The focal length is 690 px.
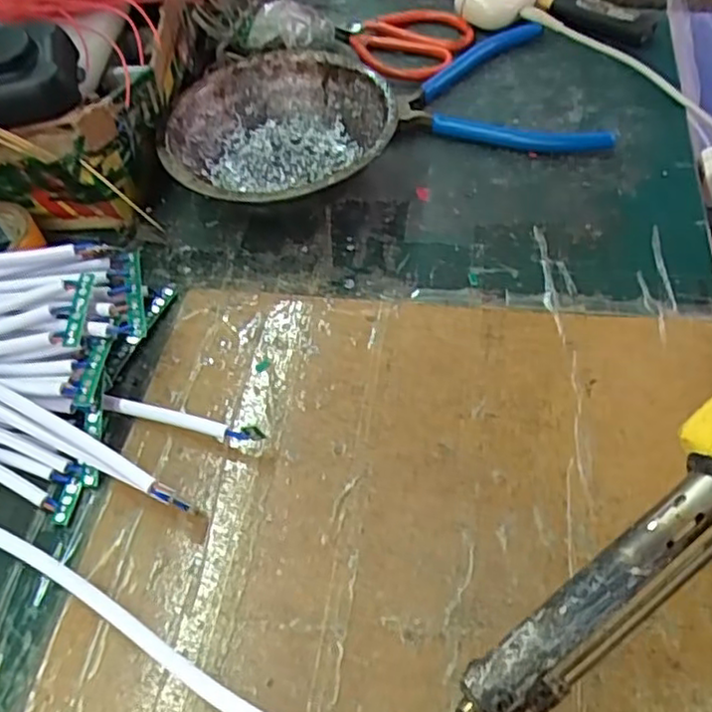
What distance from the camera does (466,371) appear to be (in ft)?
1.022

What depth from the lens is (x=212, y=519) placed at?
0.914ft

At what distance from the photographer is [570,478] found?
277mm

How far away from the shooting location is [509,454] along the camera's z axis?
286mm

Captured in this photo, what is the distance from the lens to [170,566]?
0.879ft

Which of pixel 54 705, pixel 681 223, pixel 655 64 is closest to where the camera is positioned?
pixel 54 705

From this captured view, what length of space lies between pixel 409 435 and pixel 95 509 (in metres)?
0.134

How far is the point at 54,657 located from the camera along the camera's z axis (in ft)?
0.824

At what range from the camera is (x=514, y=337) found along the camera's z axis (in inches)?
12.64

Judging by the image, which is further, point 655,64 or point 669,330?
point 655,64

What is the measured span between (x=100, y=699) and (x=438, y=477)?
0.146 metres

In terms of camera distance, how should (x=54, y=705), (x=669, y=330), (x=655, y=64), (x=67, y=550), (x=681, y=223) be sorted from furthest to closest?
(x=655, y=64), (x=681, y=223), (x=669, y=330), (x=67, y=550), (x=54, y=705)

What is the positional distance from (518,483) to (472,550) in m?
0.034

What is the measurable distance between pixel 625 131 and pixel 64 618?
1.244 feet

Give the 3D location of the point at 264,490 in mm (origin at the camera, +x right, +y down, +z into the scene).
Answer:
(-38, 55, 284)

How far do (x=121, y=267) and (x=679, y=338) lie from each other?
0.263 metres

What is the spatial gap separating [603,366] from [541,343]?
2.9 centimetres

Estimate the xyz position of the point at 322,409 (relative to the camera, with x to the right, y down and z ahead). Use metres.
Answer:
(-0.015, 0.023, 0.306)

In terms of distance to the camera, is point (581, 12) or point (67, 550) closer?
point (67, 550)

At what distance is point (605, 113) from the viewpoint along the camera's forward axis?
418 mm

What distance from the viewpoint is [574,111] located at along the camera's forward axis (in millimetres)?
419

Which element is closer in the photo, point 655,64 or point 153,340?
point 153,340

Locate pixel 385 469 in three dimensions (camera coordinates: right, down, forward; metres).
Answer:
(0.012, 0.047, 0.285)
